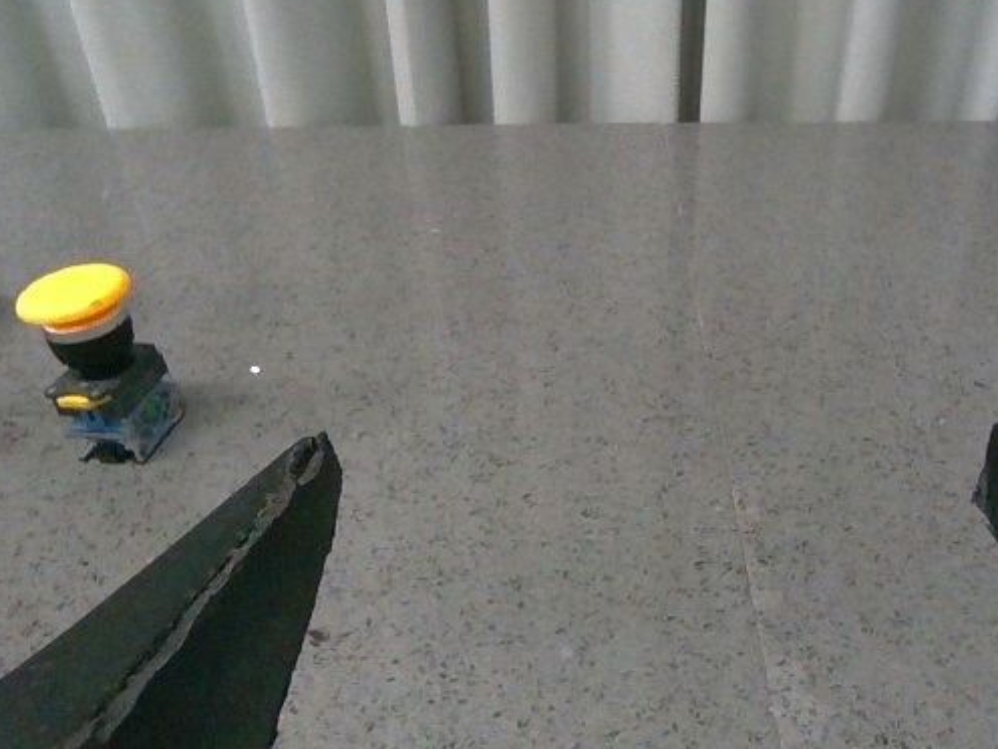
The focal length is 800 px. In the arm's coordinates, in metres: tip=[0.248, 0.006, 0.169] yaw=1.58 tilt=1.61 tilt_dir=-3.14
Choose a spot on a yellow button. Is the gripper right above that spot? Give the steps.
Yellow button: pixel (73, 296)
Spot straight below the gripper: below the picture
Offset right in the picture ≈ -0.199 m
Offset up in the picture ≈ 0.183 m
Picture right, in the arm's axes = (cos(yaw), sin(yaw)) = (cos(1.58), sin(1.58)) = (-0.009, 1.000)
Picture up, in the arm's axes = (-sin(yaw), cos(yaw)) = (-1.000, -0.009)
Move = offset right × picture right + offset up × picture up = -0.199 × (-0.009, 1.000) + 0.183 × (-1.000, -0.009) = (-0.181, -0.201) m
Target = tip + move = (0.248, 0.006) + (-0.181, -0.201) = (0.067, -0.195) m
Length of the move = √((-0.181)² + (-0.201)²) = 0.270 m
Lined up (within 0.02 m)? 0.270 ≥ 0.02, so no
